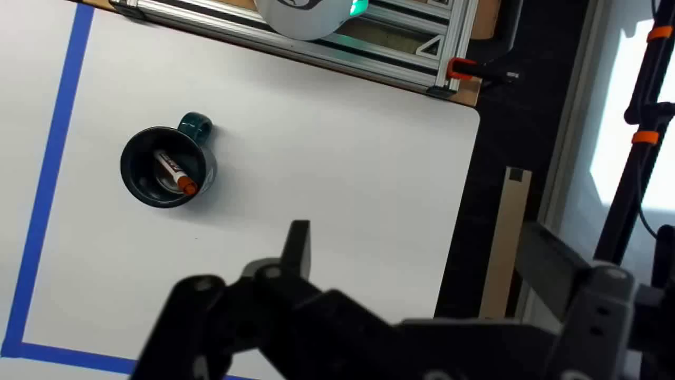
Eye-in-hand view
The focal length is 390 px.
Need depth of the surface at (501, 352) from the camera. 86 mm.
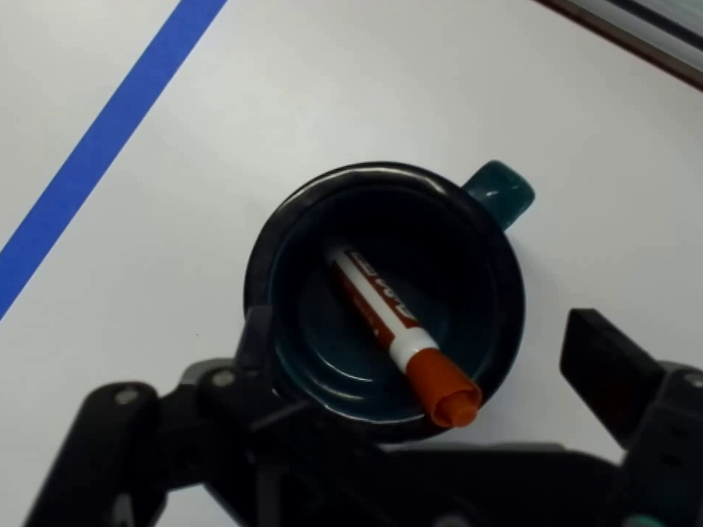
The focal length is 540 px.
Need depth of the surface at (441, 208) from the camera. 207 mm.
